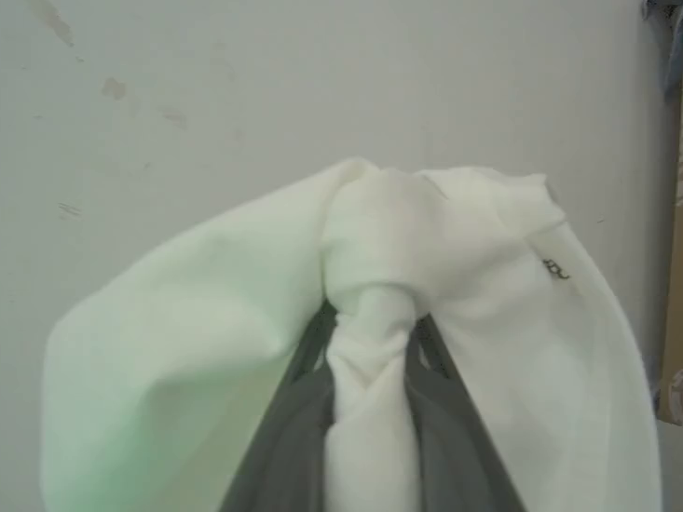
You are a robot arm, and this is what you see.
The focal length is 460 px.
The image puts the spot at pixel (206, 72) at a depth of 0.418 m.
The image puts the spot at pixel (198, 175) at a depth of 0.425 m.
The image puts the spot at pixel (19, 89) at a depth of 0.349 m.
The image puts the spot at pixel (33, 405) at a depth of 0.376 m.
